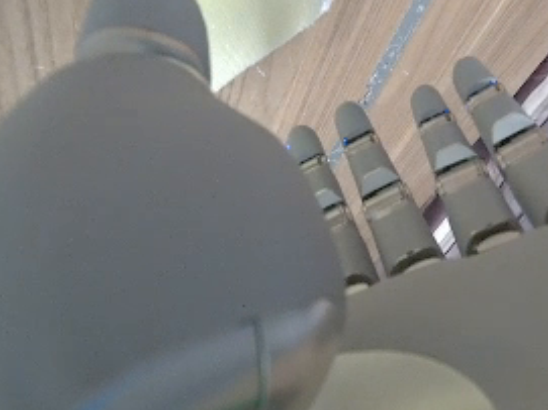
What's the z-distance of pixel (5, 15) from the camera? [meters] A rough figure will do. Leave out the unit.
0.18
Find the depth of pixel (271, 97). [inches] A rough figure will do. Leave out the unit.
11
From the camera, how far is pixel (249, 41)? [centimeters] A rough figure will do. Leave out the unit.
21
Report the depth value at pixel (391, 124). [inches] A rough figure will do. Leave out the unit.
15
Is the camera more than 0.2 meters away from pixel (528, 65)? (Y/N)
Y.
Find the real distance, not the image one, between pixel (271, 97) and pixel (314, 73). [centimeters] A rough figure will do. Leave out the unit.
3
